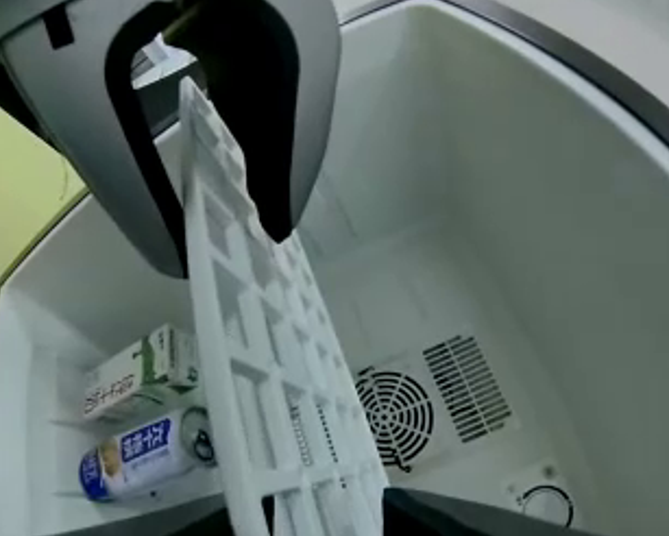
Measure how far the blue-and-white can at (138, 456) and the white-and-green carton at (129, 369) are from each other.
8.0 centimeters
At what distance from the camera does the blue-and-white can at (138, 456) appear?
19.4 centimeters
For this image, is point (123, 460) less than 9 centimeters away from the camera?
nope
Who is nearer to the camera, point (99, 240) or point (526, 110)?
point (526, 110)
